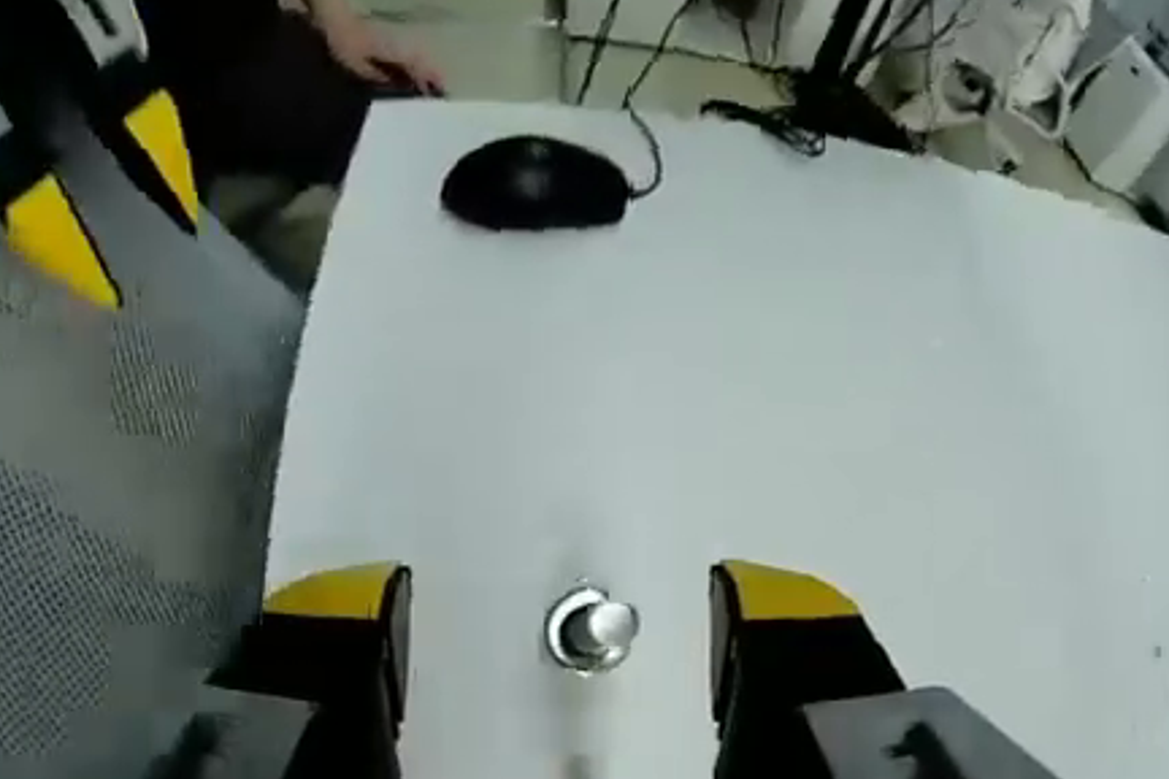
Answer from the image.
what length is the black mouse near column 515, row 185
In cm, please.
11.1 centimetres
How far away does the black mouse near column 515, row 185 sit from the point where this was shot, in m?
0.331 metres
